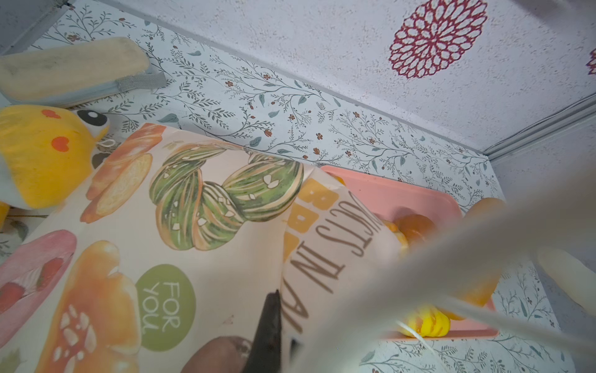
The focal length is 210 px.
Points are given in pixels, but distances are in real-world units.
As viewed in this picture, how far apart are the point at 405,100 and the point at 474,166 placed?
0.288m

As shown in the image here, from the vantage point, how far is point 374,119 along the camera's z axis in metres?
0.545

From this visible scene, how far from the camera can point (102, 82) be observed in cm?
30.7

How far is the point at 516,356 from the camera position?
1.290 feet

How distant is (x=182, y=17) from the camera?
17.82 inches

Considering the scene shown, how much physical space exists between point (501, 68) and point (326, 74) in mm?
403

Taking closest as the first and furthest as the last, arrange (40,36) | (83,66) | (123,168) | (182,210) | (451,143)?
(182,210) → (123,168) → (83,66) → (40,36) → (451,143)

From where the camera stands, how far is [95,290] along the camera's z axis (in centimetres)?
10.6

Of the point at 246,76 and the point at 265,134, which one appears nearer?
the point at 265,134

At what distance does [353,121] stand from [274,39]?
0.843 ft

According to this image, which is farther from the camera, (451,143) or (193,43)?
(451,143)

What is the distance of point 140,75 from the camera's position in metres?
0.335

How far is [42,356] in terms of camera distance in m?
0.095

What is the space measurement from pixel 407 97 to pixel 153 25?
630mm

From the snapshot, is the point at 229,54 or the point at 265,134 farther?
the point at 229,54

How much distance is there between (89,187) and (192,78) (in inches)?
12.43

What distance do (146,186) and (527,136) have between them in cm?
95.5

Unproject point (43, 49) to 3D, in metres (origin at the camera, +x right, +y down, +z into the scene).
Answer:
(-0.377, -0.203, 0.332)

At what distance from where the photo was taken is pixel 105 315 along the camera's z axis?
0.099 metres

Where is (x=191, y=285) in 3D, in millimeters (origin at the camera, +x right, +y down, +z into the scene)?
(-44, 46, 103)

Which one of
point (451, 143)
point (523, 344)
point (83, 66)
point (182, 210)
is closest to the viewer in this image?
point (182, 210)

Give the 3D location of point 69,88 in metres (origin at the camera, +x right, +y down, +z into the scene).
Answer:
(-0.287, -0.123, 0.284)

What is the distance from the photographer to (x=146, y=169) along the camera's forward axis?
0.147 metres
